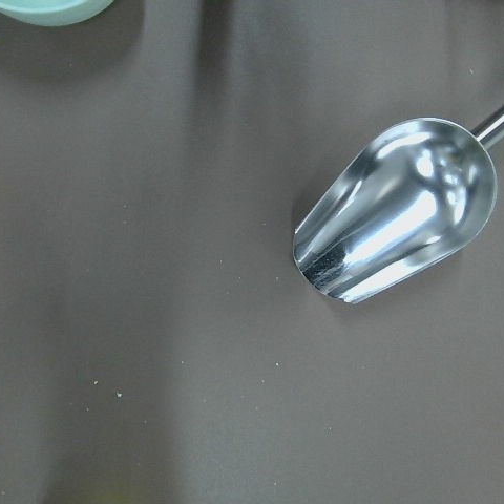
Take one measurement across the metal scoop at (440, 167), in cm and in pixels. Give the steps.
True size ≈ 9.1 cm
Edges: (414, 119), (478, 235)
Size in the image = √((478 - 414)² + (235 - 119)²) = 132 px
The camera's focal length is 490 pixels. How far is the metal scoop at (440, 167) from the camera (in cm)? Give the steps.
Depth = focal length · true size / size in the image = 490 · 9.1 / 132 = 33.8 cm
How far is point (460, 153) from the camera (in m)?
0.337
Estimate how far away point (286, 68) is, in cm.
37.4
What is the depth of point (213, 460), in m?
0.354
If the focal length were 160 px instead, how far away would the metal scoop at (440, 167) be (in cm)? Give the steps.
Depth = focal length · true size / size in the image = 160 · 9.1 / 132 = 11.0 cm
